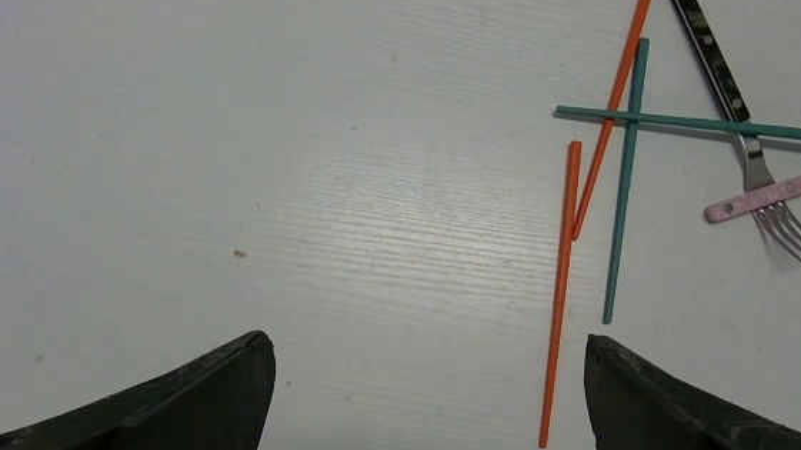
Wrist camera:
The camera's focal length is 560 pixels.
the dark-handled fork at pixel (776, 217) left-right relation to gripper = right
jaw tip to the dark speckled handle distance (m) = 0.336
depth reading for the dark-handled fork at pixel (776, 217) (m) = 0.361
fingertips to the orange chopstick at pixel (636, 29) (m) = 0.311
